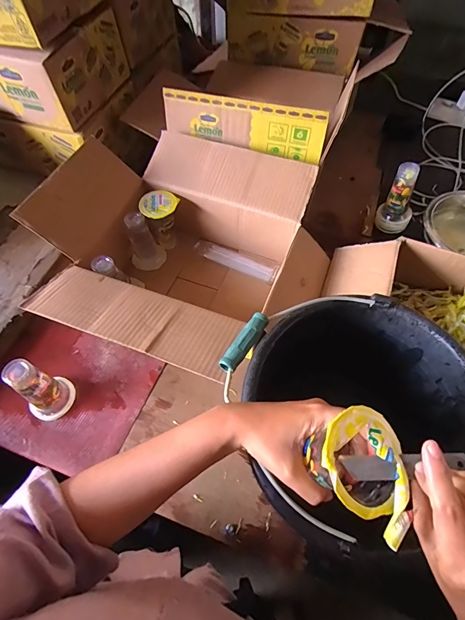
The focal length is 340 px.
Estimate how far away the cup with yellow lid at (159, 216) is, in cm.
72.0
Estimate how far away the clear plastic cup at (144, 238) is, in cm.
70.3
